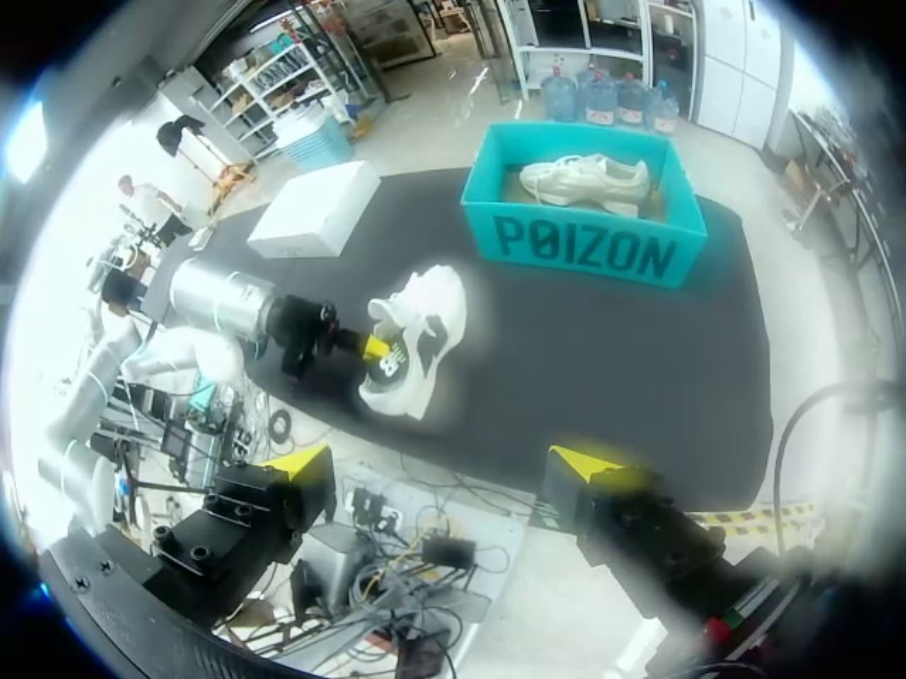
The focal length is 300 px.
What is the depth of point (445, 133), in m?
2.109
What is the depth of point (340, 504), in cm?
114.4
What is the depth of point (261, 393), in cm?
166.9
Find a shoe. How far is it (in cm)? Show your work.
Location: (435, 296)
Edge pixels: (406, 414), (421, 274)
Apparent size = √((421 - 406)² + (414 - 274)²) = 141 px
Physical size ≈ 24.2 cm
Distance = focal length × physical size / apparent size = 300 × 24.2 / 141 = 51.5 cm
